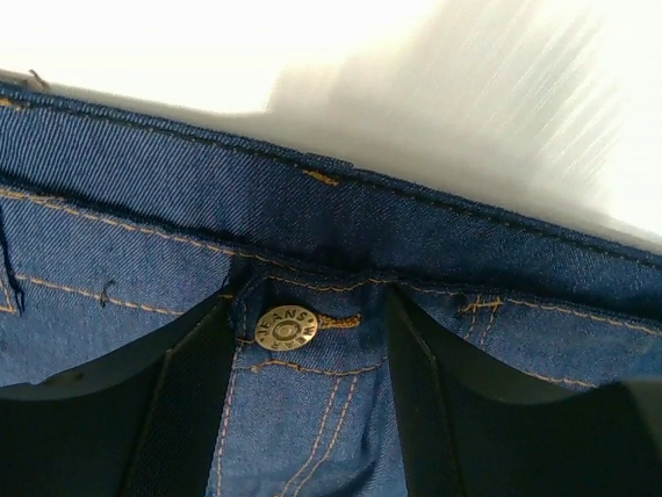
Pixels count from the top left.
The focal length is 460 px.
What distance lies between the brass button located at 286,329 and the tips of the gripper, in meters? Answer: 0.017
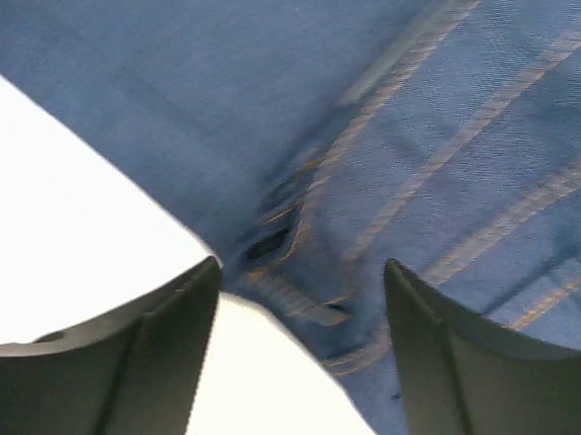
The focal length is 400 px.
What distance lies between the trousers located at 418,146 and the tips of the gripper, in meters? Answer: 0.083
